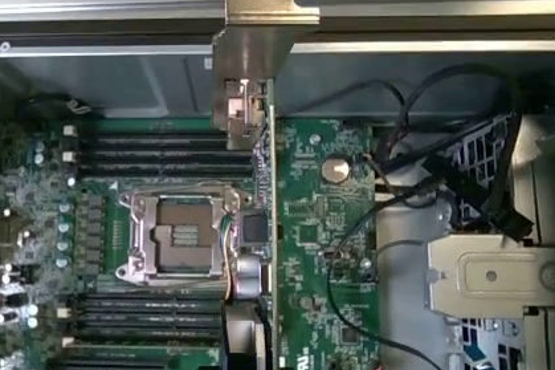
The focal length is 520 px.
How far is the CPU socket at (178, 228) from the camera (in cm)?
39.1
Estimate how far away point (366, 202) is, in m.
0.393
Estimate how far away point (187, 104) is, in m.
0.377
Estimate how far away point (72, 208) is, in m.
0.401
